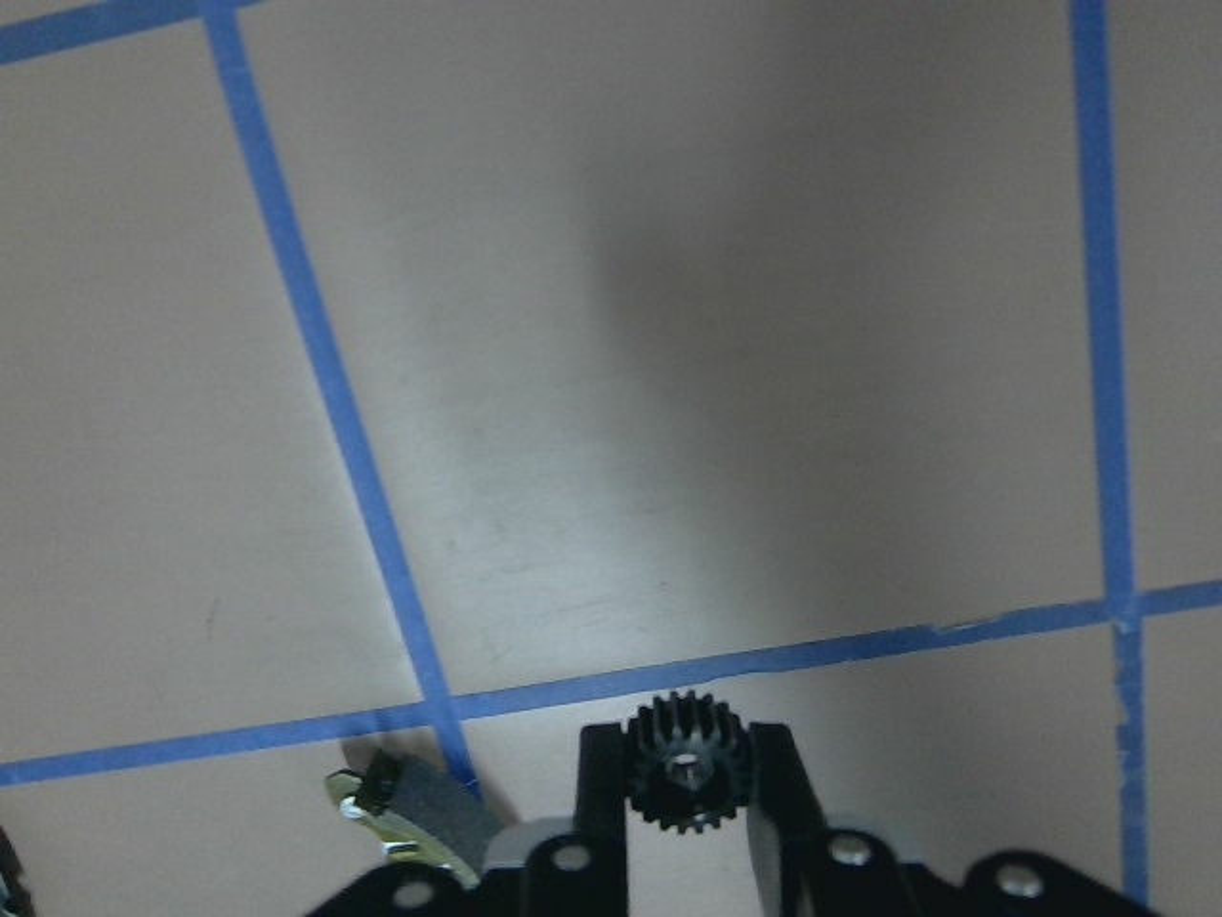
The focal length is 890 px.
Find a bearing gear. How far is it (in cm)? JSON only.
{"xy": [690, 749], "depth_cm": 14.7}
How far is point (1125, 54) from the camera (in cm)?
25.0
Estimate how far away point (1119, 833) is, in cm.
33.2
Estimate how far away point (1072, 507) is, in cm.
29.3
